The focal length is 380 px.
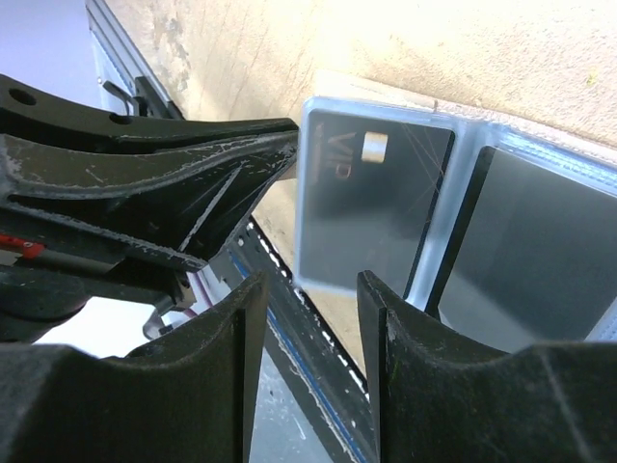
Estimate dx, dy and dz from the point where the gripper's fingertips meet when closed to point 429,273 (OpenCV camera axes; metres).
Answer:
(0.050, 0.000, 0.013)

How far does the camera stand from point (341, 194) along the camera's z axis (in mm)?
158

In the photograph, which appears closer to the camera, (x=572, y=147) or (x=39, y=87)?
(x=572, y=147)

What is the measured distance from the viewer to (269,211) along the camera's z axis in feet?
0.945

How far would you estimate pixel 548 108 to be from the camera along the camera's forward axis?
117 mm

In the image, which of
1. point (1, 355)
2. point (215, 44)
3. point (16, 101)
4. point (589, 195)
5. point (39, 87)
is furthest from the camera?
point (39, 87)

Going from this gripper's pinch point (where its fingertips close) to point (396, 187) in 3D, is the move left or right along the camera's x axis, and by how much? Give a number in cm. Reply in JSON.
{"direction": "right", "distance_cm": 3.3}

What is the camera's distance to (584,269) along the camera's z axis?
0.371 ft

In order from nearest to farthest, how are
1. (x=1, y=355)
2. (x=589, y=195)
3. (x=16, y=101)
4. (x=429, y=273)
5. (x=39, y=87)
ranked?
1. (x=1, y=355)
2. (x=589, y=195)
3. (x=16, y=101)
4. (x=429, y=273)
5. (x=39, y=87)

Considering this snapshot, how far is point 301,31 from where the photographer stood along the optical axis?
0.195 meters

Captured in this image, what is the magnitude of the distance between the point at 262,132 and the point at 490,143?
97mm

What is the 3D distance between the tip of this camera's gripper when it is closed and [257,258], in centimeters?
18.1

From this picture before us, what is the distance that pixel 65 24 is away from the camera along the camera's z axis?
507 mm

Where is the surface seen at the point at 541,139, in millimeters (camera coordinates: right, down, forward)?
(73, -31, 120)

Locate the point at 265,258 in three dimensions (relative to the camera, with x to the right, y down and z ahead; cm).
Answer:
(-4.1, 1.8, 31.4)

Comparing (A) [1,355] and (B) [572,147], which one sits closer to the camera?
(A) [1,355]

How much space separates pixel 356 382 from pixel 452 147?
0.184 metres

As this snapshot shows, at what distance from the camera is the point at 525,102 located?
121 mm

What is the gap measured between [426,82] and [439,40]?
0.60 inches

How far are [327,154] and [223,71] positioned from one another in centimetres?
16.8

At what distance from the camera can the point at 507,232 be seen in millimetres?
130

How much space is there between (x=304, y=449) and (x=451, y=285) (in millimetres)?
294

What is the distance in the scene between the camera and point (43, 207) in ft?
0.395

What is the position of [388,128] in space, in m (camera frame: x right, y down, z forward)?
(0.027, -0.040, 0.139)

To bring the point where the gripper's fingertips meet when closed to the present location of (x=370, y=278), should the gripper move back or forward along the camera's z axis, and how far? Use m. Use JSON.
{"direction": "back", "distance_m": 0.018}

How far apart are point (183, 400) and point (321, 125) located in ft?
0.381
